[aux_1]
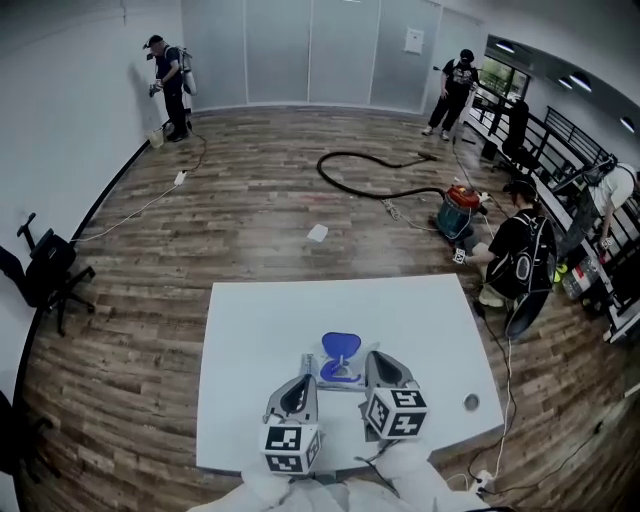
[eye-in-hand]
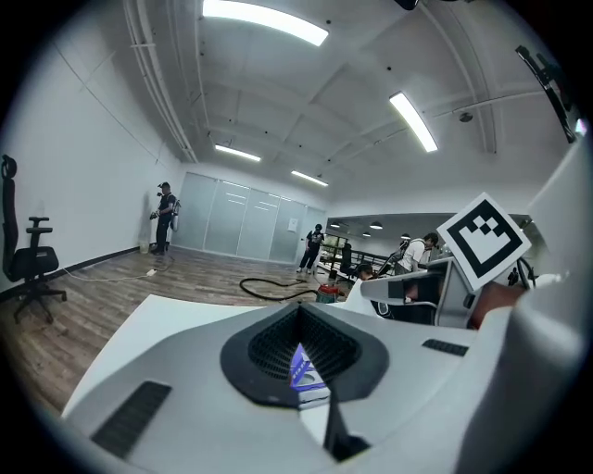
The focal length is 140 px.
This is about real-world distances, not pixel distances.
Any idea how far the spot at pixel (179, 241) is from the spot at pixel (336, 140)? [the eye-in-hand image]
5.35 m
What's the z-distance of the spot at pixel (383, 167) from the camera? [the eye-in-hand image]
3.29 m
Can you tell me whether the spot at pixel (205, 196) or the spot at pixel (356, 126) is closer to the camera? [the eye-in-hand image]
the spot at pixel (356, 126)
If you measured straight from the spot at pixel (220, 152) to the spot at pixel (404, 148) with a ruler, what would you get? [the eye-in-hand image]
5.25 m
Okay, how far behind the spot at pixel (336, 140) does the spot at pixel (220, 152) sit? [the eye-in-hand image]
0.71 m
